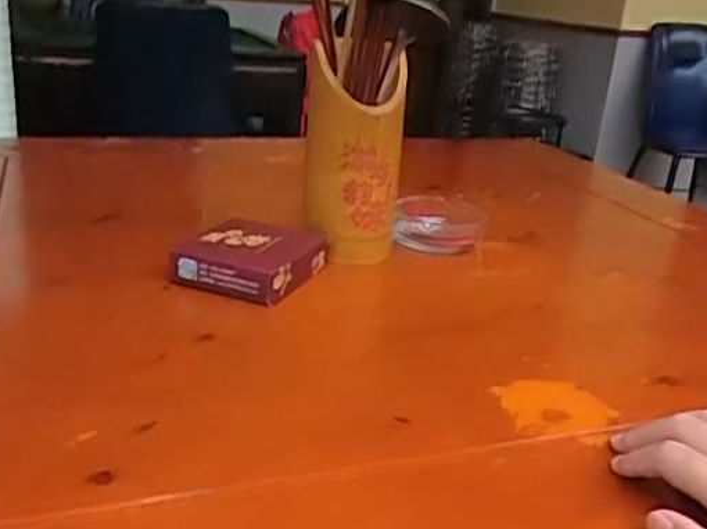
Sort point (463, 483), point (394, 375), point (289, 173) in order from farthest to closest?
point (289, 173)
point (394, 375)
point (463, 483)

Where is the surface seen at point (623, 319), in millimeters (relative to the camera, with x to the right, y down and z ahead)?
(236, 48, 670)

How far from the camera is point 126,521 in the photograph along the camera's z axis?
383 mm

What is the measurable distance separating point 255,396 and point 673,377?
1.002 feet

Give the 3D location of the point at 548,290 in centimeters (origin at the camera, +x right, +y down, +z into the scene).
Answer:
(18.4, 2.4, 72.5)

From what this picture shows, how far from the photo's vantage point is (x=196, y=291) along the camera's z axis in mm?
646

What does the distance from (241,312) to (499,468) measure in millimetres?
264

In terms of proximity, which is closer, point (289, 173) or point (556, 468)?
point (556, 468)

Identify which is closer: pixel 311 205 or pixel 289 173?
pixel 311 205

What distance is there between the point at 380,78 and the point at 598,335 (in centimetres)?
29.6

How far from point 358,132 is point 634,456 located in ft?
1.24

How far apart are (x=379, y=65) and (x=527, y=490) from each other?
40.1 centimetres

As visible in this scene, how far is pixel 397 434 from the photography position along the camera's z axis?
48.1cm

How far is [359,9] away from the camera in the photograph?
0.62 metres

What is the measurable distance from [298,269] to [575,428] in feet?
1.00

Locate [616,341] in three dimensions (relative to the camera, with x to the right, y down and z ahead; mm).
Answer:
(214, 63, 623)

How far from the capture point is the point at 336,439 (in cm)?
47.9

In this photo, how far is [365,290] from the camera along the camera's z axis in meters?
0.68

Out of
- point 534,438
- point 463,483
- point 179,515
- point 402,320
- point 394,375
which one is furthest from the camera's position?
point 402,320

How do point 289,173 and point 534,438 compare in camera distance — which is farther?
point 289,173

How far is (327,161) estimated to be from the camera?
2.342 feet

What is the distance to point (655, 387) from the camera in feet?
1.82

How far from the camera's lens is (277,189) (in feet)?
3.65
